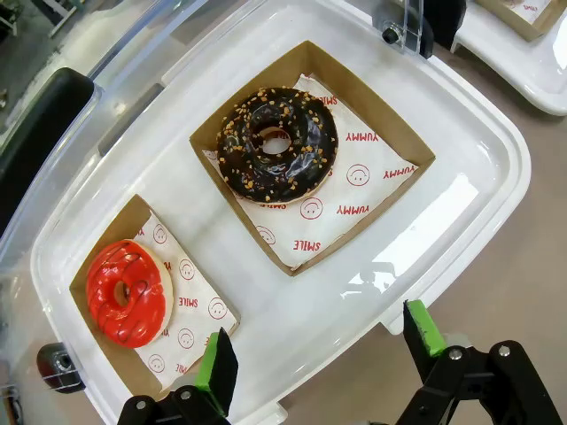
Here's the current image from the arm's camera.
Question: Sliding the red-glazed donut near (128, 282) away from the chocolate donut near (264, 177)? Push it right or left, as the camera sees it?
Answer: Left.

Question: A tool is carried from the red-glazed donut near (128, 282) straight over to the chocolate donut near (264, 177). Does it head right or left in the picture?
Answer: Right.

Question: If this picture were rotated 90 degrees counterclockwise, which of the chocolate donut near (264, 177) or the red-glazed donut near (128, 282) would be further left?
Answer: The chocolate donut.

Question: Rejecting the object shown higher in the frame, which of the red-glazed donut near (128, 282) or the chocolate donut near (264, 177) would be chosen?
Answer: The red-glazed donut.

